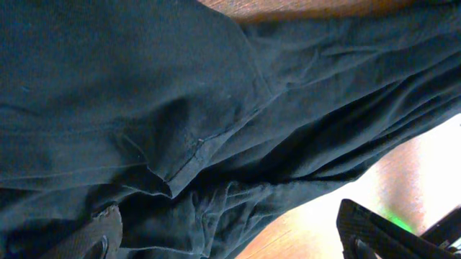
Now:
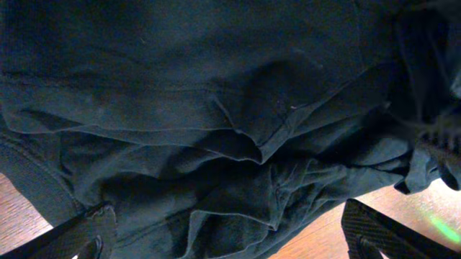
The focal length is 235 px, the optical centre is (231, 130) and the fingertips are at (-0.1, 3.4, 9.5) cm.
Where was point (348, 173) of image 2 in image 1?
[274, 190]
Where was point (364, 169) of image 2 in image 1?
[292, 183]
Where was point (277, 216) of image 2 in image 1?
[205, 242]
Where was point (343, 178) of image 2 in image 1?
[270, 196]
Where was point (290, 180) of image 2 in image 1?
[212, 205]
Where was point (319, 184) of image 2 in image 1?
[250, 203]
